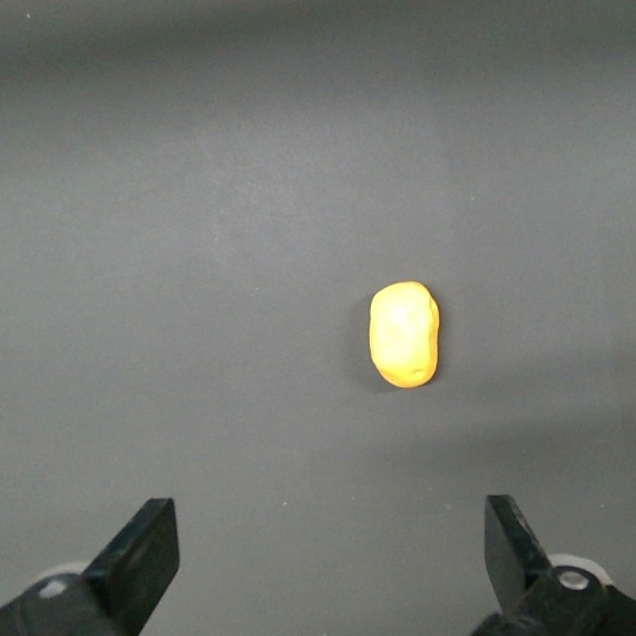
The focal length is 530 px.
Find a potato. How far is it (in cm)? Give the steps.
Location: (405, 313)
Edges: (404, 281), (404, 387)
Size in pixels = 387 - 281 = 106 px
Real size ~ 9.3 cm
Depth = focal length * real size / size in pixels = 530 * 9.3 / 106 = 46.5 cm
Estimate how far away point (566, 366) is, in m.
0.489
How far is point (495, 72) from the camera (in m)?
0.464
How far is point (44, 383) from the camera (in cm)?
51.0
